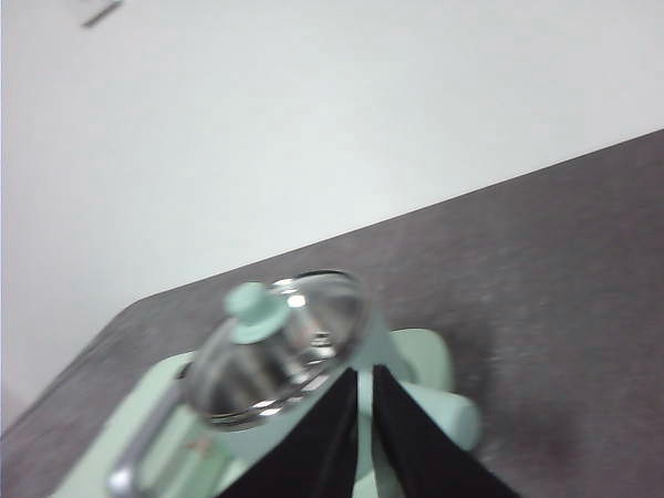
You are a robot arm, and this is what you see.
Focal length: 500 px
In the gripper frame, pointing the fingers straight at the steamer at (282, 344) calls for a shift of 65 mm to the left and 133 mm down.
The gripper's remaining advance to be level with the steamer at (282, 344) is 245 mm.
